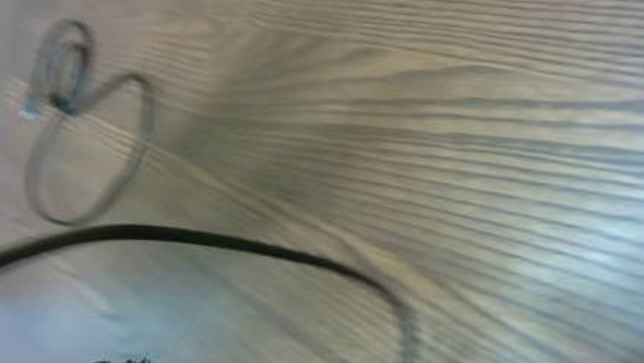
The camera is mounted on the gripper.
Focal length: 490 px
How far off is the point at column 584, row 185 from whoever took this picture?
22.6 centimeters
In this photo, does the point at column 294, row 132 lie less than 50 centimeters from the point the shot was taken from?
Yes
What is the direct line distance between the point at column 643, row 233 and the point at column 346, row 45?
21.8 centimeters
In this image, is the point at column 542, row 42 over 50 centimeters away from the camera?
No
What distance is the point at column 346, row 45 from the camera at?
34.1 centimeters
